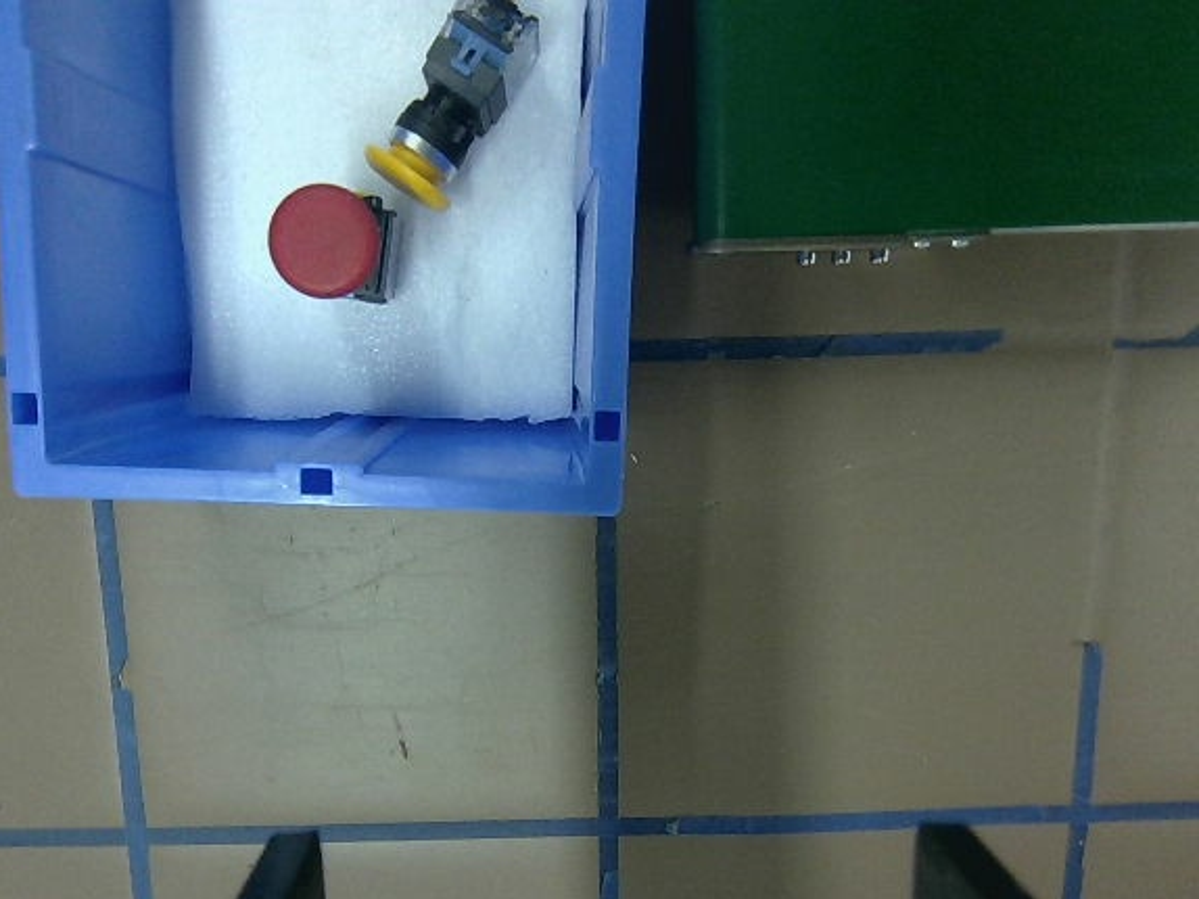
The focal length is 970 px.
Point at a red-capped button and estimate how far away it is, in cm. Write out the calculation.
Position in the image: (324, 228)
Edges: (325, 185), (325, 297)
Apparent span = 297 − 185 = 112 px
Actual span ≈ 3.8 cm
Depth = focal length × actual span / apparent span = 970 × 3.8 / 112 = 32.9 cm
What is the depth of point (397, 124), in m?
0.37
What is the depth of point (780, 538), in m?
0.47
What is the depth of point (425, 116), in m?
0.37
